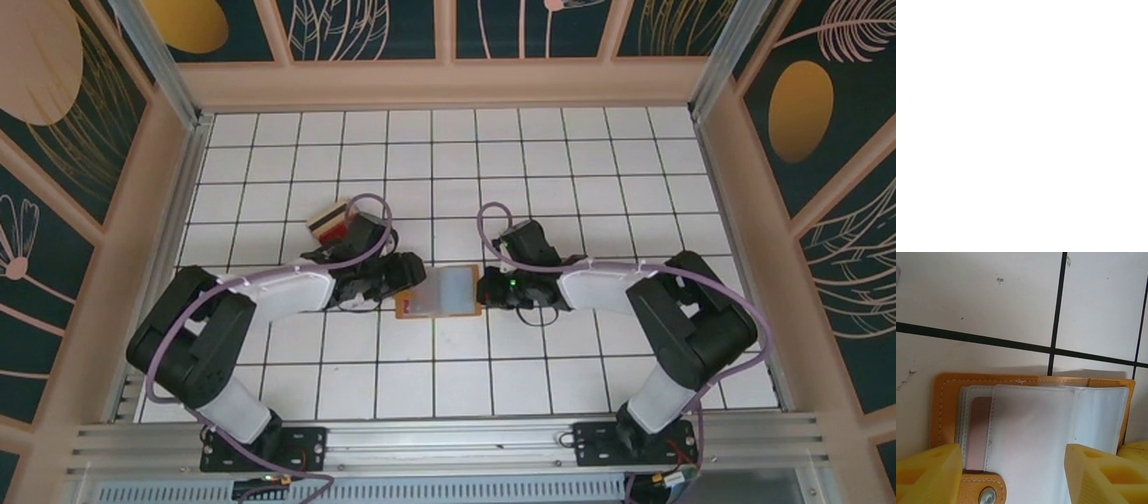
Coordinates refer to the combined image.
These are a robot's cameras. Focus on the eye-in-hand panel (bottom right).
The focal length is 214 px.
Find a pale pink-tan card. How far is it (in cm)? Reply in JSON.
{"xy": [978, 431], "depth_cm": 10.2}
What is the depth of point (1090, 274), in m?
0.143
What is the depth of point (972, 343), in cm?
10.5
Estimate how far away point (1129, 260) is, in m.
0.164
